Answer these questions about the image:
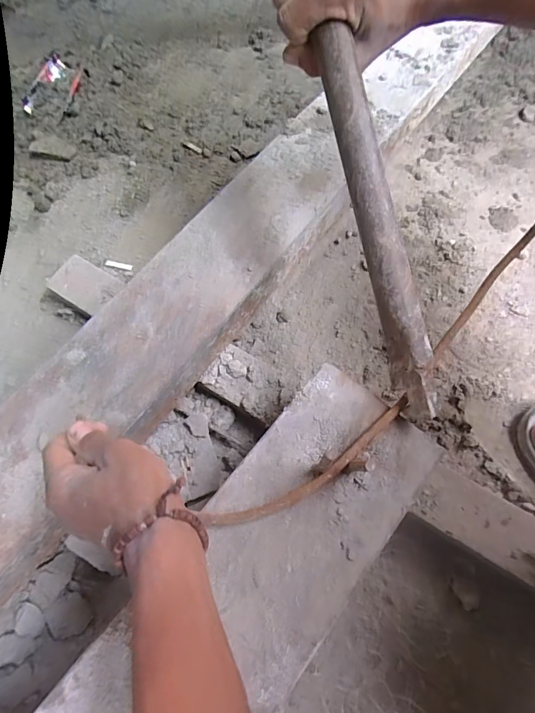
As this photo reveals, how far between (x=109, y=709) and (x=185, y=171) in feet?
2.116

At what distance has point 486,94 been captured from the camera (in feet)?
2.241

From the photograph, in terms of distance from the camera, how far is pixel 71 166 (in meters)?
0.642

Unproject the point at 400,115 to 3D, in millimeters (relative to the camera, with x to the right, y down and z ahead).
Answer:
(178, -323, 529)

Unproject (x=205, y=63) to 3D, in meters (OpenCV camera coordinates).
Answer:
(-0.115, -0.547, 0.739)

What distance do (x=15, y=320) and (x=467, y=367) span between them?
1.994 feet

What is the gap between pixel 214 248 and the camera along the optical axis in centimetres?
45.8

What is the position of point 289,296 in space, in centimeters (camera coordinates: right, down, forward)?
(3.0, -8.3, 54.2)

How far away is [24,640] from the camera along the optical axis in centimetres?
38.7

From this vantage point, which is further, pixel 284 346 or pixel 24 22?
pixel 24 22

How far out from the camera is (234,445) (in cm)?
45.3

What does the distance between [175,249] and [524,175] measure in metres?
0.552

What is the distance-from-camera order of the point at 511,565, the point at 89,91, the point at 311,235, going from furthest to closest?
the point at 89,91 > the point at 311,235 > the point at 511,565

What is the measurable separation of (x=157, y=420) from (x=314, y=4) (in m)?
0.379

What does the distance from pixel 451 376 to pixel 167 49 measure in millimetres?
790

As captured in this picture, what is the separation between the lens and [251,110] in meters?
0.676

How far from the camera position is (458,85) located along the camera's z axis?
0.684 m

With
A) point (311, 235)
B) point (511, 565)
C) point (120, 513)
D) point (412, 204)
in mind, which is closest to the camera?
point (120, 513)

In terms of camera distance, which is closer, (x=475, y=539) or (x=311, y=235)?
(x=475, y=539)

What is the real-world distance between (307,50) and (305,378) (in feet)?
1.066

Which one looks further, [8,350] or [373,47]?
[8,350]

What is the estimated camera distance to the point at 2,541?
13.69 inches

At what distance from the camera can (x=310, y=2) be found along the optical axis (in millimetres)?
277
